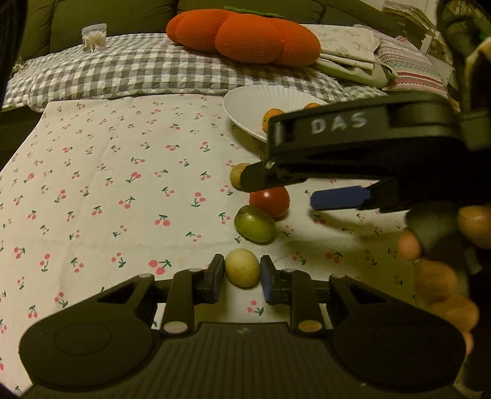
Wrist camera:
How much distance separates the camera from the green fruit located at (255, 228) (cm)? 18.2
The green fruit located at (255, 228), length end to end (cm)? 3.7
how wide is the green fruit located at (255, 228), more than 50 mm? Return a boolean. False
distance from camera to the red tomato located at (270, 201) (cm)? 19.9
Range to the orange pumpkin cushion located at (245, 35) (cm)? 32.7
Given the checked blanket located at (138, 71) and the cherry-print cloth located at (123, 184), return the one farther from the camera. checked blanket
